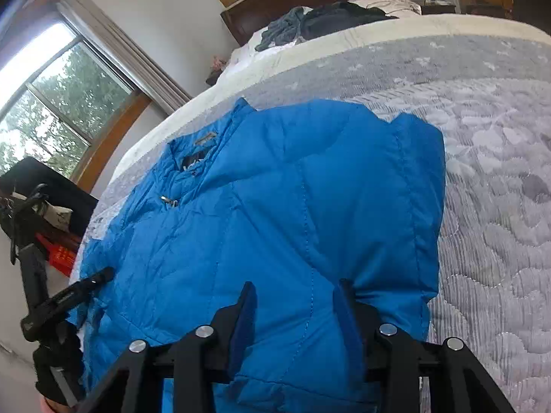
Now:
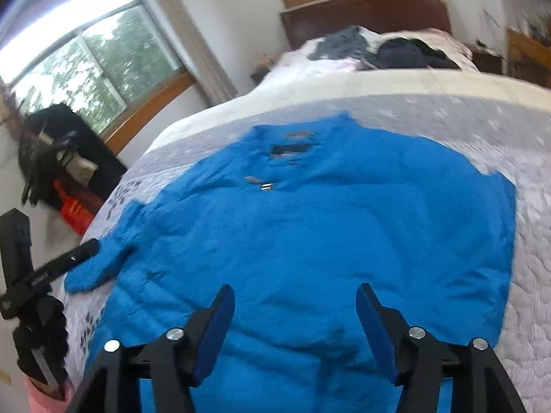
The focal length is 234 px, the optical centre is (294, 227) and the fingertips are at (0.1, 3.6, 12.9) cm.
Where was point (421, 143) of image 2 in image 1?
[311, 108]
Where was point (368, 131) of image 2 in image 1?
[258, 114]
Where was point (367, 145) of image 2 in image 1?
[253, 131]
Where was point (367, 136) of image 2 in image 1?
[255, 119]
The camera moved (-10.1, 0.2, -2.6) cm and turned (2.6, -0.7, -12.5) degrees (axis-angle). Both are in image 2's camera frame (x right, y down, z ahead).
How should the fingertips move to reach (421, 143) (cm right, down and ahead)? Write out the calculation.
Same point in image 1: (311, 108)
Lens distortion: too large to triangulate
Depth by eye ≈ 21.4 cm
Right of the camera ≈ 13.8 cm
Down from the camera ≈ -9.1 cm
Offset = (right, down, depth) - fingertips = (13.8, -9.1, 21.4) - (0.1, 3.6, 12.9) = (13.7, -12.7, 8.5) cm
Would the fingertips close on that exact spot? no
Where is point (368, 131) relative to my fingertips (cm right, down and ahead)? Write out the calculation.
Same point in image 1: (258, 114)
Lens distortion: too large to triangulate
Depth by eye ≈ 26.3 cm
Right of the camera ≈ 9.2 cm
Down from the camera ≈ -12.0 cm
Offset = (right, down, depth) - fingertips = (9.2, -12.0, 26.3) - (0.1, 3.6, 12.9) = (9.1, -15.6, 13.4) cm
Would the fingertips close on that exact spot? no
